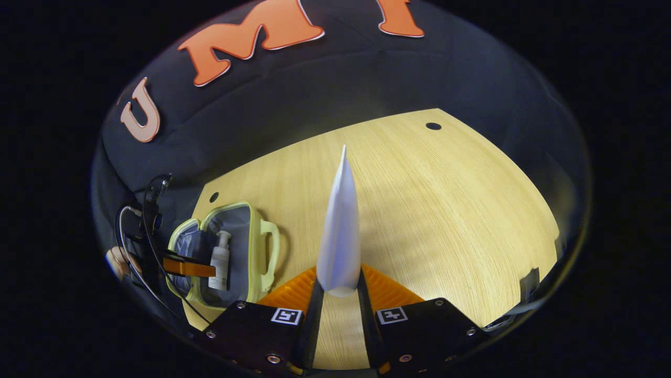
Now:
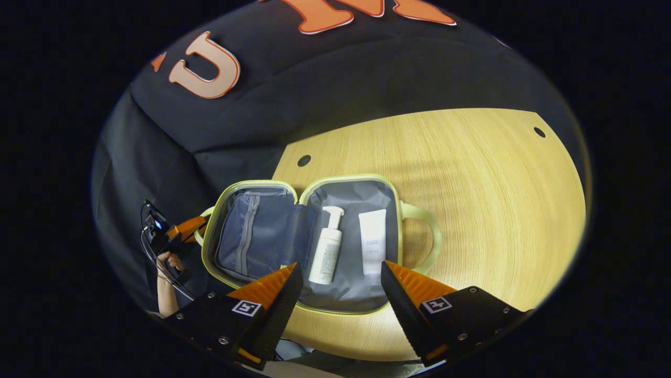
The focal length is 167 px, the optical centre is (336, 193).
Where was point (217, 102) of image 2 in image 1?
[150, 148]
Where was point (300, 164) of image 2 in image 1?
[211, 200]
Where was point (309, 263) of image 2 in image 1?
[211, 277]
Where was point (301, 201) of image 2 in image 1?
[201, 228]
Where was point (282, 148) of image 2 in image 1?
[201, 188]
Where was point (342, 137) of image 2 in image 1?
[241, 172]
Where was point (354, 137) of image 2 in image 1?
[249, 171]
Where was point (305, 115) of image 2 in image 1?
[210, 156]
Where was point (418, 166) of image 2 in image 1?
[290, 189]
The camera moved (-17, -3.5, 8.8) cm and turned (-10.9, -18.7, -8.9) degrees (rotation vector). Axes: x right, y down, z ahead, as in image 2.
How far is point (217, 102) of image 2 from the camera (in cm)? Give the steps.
Same point in image 1: (150, 148)
Lens distortion: too large to triangulate
Depth by eye ~ 36.3 cm
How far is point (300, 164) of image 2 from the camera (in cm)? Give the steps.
Same point in image 1: (211, 200)
Lens distortion: too large to triangulate
Depth by eye ~ 56.3 cm
